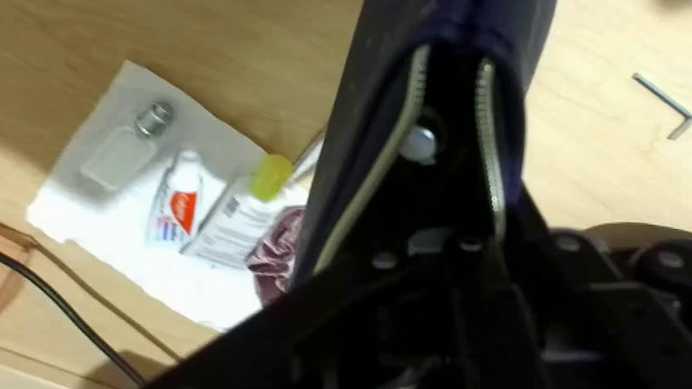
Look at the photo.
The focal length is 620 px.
how far away is the hex key at (668,100) from the camera in this shot
(in mm) Digits only.
399
camera to pixel (56,123) distance pls
(in mm) Digits only.
439
Say the depth of pixel (338,27). (in mm) Digits only.
385
In this picture, how far from the camera is pixel (78,108) in mm? Digits only.
431
Which of pixel (338,239) and pixel (228,261) is at the front, depth-wise?
pixel (338,239)
Pixel (188,305): less than 200 mm from camera? (yes/no)
No
